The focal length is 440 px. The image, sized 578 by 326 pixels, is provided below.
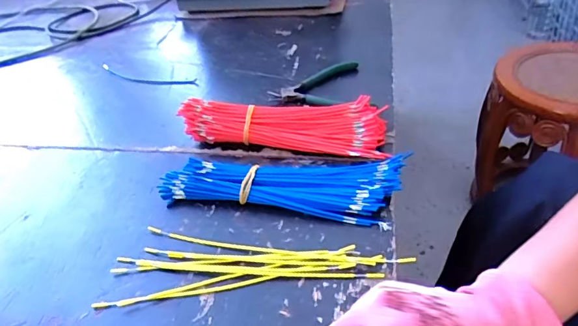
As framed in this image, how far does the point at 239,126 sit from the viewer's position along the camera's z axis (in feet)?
1.765

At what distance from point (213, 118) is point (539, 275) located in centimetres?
38.6

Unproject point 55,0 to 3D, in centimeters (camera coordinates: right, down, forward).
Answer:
(-56.9, -39.5, 107.7)

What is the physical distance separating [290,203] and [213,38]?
0.477 m

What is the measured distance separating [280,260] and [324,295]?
5.3cm

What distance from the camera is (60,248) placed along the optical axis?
0.454 meters

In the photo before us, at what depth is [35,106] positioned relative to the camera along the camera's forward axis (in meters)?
0.677

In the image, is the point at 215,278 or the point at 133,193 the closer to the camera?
the point at 215,278

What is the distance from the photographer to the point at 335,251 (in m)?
0.406

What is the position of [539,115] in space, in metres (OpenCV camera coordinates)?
(0.501, -0.095, 0.884)

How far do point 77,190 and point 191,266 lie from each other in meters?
0.198

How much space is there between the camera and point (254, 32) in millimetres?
828

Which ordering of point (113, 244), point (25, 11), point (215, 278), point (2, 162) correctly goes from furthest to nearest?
point (25, 11) → point (2, 162) → point (113, 244) → point (215, 278)

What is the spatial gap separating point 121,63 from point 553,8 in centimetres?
140.9

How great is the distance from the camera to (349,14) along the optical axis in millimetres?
854

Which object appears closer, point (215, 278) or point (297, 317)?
point (297, 317)

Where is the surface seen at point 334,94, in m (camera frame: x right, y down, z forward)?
(0.064, -0.097, 0.628)

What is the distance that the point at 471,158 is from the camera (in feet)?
4.275

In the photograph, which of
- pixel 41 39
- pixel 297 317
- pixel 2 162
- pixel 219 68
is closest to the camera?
pixel 297 317

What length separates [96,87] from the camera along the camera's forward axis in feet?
2.371

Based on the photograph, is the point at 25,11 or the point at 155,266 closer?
the point at 155,266

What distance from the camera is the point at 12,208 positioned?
0.503 m

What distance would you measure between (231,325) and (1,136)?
0.466 meters
